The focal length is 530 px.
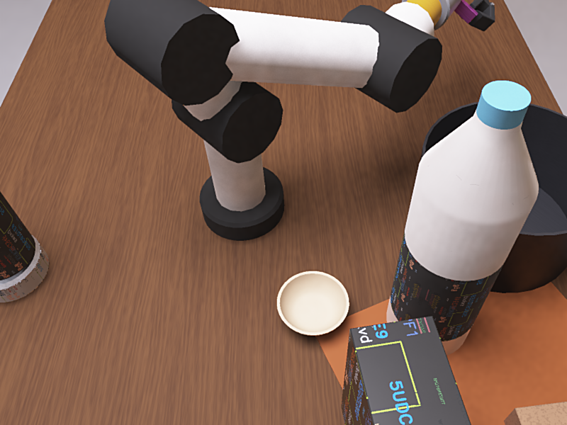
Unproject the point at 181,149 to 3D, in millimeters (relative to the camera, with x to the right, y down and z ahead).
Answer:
(-148, -91, 770)

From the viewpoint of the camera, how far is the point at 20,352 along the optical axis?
583mm

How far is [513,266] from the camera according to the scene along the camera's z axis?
55.4cm

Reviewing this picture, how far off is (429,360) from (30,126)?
2.317 ft

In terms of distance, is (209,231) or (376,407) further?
(209,231)

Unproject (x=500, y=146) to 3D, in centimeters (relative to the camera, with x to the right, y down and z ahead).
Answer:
(14.4, -4.4, 35.1)

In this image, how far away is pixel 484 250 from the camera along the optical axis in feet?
1.310

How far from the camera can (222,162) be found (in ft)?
1.912

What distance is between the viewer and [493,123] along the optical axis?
1.119 ft

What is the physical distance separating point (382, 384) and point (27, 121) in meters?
0.707

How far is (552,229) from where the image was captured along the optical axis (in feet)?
2.113

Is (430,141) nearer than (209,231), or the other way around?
(430,141)

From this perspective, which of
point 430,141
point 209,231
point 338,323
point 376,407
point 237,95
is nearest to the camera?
point 376,407

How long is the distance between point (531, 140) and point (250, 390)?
45.0cm

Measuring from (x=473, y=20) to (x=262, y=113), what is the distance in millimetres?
333

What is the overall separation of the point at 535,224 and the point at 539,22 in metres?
2.162

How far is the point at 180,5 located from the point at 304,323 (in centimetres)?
34.6

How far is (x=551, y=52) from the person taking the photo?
2280 millimetres

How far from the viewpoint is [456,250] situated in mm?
404

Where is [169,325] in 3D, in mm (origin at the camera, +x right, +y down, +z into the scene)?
(-129, 127, 594)

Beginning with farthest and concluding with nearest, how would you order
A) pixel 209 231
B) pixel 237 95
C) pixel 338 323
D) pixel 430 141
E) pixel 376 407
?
pixel 209 231 > pixel 430 141 > pixel 338 323 > pixel 237 95 > pixel 376 407

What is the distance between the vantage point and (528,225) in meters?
0.650

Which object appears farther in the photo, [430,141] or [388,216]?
[388,216]
